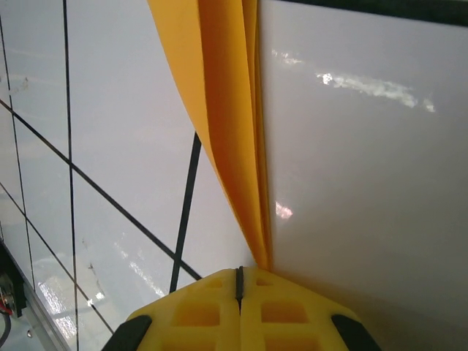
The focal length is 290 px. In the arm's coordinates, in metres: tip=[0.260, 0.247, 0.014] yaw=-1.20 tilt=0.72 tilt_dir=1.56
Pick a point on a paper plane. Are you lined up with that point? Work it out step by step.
Paper plane: at (227, 110)
Going straight down, the gripper lands at: (251, 277)
Error right in the image ≈ -0.001 m
Error up in the image ≈ 0.054 m
Image right, in the arm's axes = (cos(yaw), sin(yaw)) = (cos(-1.20), sin(-1.20)) = (0.362, -0.932)
Image up, in the arm's axes = (-sin(yaw), cos(yaw)) = (0.932, 0.362)
Move = error right × image right + error up × image up = -0.001 × (0.362, -0.932) + 0.054 × (0.932, 0.362) = (0.050, 0.020) m
Target = tip + move = (0.260, 0.247) + (0.050, 0.020) = (0.310, 0.267) m
Distance to move = √(0.050² + 0.020²) = 0.054 m
Lined up (within 0.02 m)? 0.054 ≥ 0.02, so no
